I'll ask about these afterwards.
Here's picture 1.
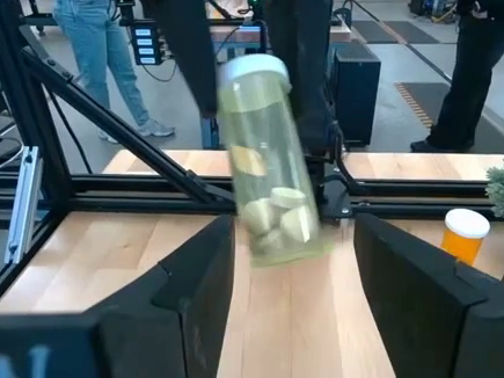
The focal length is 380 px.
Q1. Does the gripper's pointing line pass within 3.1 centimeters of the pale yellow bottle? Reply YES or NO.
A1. YES

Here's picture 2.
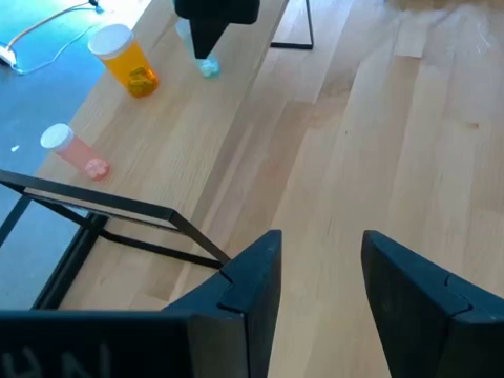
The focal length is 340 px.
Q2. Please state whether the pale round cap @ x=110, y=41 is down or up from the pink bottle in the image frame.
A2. up

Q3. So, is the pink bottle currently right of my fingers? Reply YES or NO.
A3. NO

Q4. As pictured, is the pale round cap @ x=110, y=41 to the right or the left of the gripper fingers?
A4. left

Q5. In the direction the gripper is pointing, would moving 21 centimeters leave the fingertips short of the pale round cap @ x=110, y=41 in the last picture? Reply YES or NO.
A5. YES

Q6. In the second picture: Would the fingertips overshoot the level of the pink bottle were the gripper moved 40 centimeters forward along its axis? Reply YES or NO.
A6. YES

